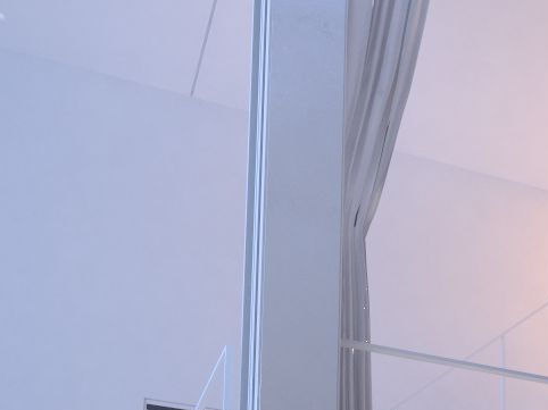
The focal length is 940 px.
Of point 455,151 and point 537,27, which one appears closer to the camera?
point 537,27

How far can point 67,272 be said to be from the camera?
384cm

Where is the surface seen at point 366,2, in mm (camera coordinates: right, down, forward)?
(202, -383, 2369)

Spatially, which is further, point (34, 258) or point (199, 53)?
point (199, 53)

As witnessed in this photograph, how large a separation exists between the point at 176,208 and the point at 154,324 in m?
0.49

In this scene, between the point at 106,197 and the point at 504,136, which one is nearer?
the point at 106,197

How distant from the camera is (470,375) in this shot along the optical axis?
410 centimetres

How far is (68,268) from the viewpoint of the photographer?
385cm

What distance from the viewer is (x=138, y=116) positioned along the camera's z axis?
426 centimetres

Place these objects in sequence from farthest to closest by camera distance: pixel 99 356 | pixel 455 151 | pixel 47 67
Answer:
pixel 455 151 > pixel 47 67 > pixel 99 356

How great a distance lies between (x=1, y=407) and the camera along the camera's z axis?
3.50 meters

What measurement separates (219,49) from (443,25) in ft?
2.72

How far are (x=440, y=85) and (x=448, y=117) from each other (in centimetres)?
18

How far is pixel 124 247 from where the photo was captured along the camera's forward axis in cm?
396

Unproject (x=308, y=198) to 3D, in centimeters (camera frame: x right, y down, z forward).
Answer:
(6, -1, 194)

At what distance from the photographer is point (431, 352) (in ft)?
13.5

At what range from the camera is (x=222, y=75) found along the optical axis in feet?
14.0

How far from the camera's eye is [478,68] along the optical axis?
4127 mm

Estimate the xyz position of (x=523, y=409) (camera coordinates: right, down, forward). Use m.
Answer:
(1.07, 0.78, 4.09)

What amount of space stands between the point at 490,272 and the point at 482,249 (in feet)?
0.35

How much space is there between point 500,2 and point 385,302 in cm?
110

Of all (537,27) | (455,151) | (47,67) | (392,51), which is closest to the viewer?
(392,51)

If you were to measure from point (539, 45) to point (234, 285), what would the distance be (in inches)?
55.6
